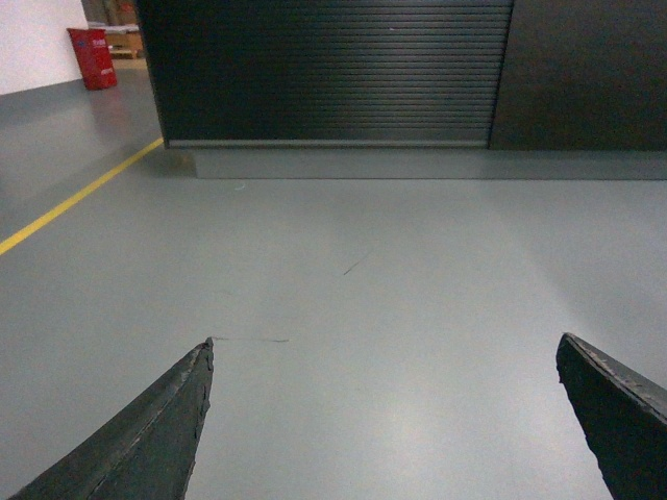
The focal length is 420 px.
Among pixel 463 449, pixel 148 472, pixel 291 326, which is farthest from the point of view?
pixel 291 326

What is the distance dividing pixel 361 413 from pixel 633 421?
0.77 m

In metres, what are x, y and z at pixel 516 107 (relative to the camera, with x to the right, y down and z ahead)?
(0.661, -0.574, 1.588)

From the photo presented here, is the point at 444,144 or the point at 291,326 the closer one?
the point at 291,326

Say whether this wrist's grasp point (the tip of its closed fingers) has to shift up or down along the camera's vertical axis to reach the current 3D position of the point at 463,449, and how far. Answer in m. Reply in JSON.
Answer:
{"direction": "down", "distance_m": 0.310}

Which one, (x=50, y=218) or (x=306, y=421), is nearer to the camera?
(x=306, y=421)

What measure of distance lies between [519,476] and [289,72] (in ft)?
4.75

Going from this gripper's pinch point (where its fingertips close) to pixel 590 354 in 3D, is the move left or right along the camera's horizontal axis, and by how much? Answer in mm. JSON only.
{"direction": "right", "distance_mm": 43}

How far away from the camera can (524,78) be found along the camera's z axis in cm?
153.9

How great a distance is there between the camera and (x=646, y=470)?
2.84 inches

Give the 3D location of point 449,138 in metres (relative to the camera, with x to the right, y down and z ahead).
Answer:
(0.423, -0.475, 1.649)

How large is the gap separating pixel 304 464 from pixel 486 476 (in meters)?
0.30

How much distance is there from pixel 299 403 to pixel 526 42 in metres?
1.45

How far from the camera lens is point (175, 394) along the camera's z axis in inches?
3.15

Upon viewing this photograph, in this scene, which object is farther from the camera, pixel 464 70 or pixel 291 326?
pixel 464 70

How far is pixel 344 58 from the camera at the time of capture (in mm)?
1523

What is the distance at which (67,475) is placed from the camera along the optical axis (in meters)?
0.06

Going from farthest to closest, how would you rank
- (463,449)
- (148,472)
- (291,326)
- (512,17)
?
(512,17)
(291,326)
(463,449)
(148,472)

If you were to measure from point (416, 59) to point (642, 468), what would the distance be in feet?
5.41

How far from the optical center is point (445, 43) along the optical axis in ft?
4.90

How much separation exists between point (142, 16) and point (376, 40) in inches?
32.73

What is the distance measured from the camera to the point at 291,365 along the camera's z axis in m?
0.90

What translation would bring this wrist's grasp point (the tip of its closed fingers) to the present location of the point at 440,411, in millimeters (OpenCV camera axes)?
(177, 269, 693)

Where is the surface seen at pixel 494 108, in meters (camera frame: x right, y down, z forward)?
(0.580, -0.571, 1.593)

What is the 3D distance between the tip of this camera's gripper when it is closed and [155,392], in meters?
0.05

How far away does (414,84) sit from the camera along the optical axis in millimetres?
1560

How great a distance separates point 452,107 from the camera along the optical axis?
1595 millimetres
